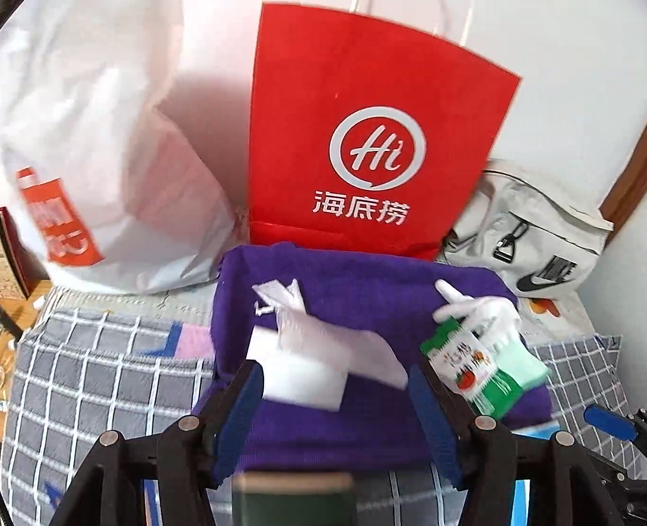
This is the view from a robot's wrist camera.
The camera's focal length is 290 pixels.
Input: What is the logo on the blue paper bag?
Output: The paper bag is red; its logo is a white circled "Hi".
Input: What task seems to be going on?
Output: Robot arms seem to be handling or sorting small items on a cloth.
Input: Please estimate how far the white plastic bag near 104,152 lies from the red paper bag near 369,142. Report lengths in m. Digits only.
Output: 0.206
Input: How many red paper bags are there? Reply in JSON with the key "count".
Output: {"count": 1}
